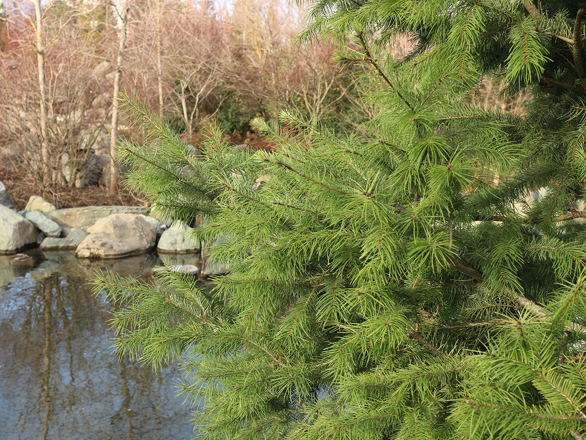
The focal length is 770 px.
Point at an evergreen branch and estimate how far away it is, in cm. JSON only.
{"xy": [166, 171], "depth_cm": 188.0}
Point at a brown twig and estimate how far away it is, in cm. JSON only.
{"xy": [426, 343], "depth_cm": 164.4}
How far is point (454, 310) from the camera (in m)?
1.75
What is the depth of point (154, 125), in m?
1.94
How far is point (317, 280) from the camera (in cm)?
175.0
